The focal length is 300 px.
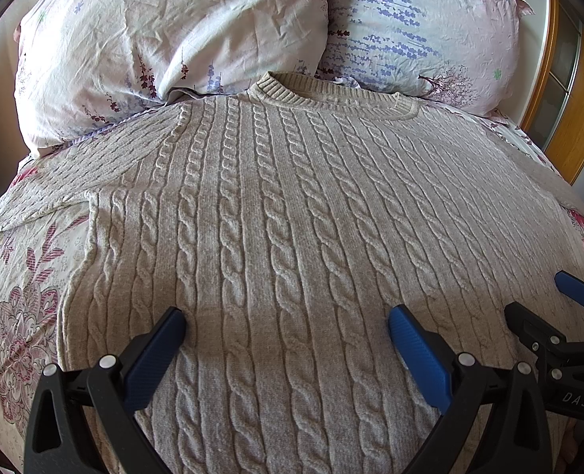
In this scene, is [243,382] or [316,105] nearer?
[243,382]

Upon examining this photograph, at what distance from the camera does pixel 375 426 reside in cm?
8.9

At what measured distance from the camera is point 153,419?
0.276ft

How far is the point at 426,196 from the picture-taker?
18.5cm

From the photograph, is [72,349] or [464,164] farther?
[464,164]

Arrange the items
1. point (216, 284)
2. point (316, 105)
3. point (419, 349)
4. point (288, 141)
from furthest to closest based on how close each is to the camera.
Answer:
point (316, 105), point (288, 141), point (216, 284), point (419, 349)

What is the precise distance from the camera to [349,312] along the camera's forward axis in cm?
12.2

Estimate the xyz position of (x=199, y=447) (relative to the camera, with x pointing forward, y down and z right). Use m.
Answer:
(0.079, 0.081, -0.036)

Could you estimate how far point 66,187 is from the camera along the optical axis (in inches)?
8.83

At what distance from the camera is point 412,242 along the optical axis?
0.153m

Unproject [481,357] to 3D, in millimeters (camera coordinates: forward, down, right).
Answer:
(107, 60, 98)

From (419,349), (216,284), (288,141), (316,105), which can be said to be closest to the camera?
(419,349)

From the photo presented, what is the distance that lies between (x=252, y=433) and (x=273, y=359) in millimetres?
33

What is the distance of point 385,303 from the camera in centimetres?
12.6

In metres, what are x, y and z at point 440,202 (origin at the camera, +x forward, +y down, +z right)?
(0.180, -0.026, 0.109)

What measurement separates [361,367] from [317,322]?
29 millimetres

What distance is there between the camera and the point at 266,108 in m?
0.296

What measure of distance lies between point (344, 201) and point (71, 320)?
0.564ft

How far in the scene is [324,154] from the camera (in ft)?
0.692

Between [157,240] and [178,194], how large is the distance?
40 millimetres

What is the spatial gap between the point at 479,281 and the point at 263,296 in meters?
0.128

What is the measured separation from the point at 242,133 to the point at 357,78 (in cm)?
23.8

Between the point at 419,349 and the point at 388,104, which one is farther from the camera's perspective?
the point at 388,104
